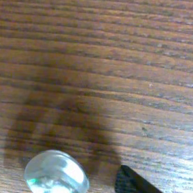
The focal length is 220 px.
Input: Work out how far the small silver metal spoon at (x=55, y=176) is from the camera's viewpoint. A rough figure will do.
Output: Roughly 84 millimeters
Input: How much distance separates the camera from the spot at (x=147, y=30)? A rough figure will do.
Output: Roughly 91 millimeters
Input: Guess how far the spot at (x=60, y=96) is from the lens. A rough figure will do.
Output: Roughly 94 millimeters
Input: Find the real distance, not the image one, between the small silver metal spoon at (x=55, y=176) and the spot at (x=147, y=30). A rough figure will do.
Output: Roughly 67 millimeters
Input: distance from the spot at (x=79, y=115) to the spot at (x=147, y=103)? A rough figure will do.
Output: Roughly 28 millimeters
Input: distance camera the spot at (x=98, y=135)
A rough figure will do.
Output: Roughly 97 millimeters
